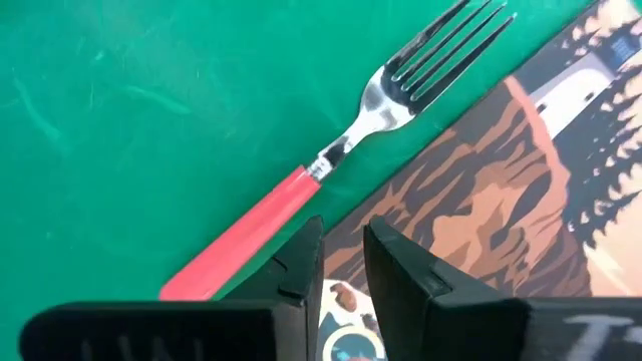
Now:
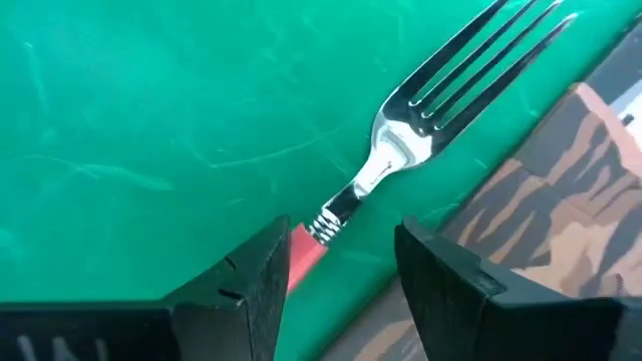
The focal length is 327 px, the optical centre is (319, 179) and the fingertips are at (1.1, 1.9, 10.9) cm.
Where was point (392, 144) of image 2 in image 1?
[377, 109]
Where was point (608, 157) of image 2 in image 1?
[524, 136]
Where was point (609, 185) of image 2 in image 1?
[522, 157]
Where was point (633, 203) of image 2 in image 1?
[539, 173]
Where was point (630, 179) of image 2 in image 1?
[539, 155]
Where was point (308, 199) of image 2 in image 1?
[306, 140]
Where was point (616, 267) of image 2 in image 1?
[521, 222]
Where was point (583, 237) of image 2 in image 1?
[498, 195]
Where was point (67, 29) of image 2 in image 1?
out of view
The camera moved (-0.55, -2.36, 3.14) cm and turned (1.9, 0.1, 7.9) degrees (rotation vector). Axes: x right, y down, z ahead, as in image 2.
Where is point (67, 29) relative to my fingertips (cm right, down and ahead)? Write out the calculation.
Match in image 1: out of view, so can't triangulate
Depth: about 12.0 cm
Right of the camera: about -9.4 cm
Down from the camera: about -5.6 cm
From the fingertips = (right, down, depth) - fingertips = (-9.4, -5.6, 12.0) - (1.1, 1.9, 10.9) = (-10.5, -7.5, 1.1) cm
Between the fingers? no
